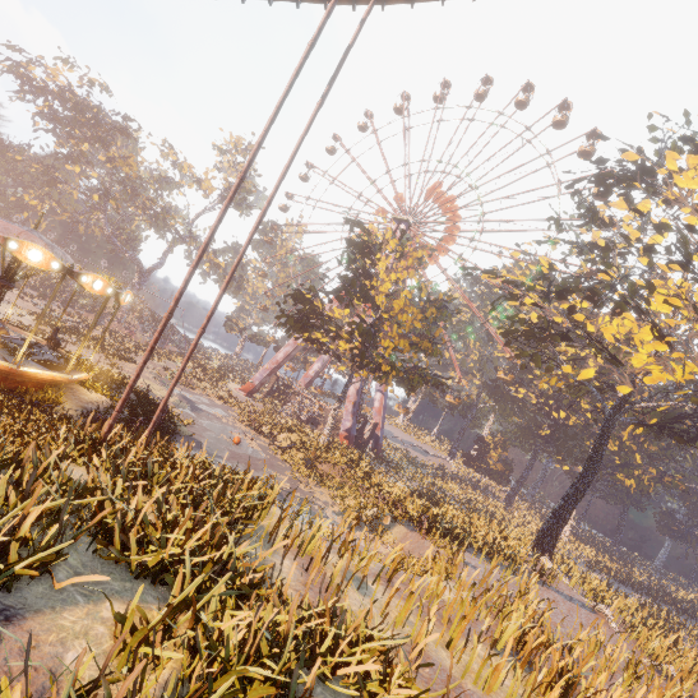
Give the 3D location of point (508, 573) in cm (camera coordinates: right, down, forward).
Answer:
(716, 1017, 1836)

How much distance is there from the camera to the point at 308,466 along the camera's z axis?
27.4 m

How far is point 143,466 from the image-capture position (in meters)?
8.90

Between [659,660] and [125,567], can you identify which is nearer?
[125,567]

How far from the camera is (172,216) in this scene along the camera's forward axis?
5569 cm

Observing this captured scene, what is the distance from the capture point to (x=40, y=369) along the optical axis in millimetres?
13774

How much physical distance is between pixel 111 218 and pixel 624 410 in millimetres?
83773

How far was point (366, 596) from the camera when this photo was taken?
30.5 feet

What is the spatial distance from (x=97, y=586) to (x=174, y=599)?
1449mm

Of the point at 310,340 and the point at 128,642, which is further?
the point at 310,340

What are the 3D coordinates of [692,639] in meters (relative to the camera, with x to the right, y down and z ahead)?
(23.78, 20.27, 28.59)

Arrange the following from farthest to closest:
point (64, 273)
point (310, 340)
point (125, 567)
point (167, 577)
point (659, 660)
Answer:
point (310, 340) > point (659, 660) > point (64, 273) > point (125, 567) > point (167, 577)

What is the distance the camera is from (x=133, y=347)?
39682 mm

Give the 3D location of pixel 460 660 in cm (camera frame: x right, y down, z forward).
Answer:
(230, 651, 839)

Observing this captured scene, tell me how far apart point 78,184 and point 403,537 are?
7773cm

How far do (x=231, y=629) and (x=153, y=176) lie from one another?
6431 cm

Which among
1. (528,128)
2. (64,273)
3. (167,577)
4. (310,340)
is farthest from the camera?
(528,128)

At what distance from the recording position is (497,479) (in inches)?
2149

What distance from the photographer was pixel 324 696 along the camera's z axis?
5634mm

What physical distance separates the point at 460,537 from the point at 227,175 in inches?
2624

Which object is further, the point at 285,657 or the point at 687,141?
the point at 687,141

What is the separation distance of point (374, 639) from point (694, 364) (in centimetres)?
2284

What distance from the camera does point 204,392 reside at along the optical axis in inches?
1497
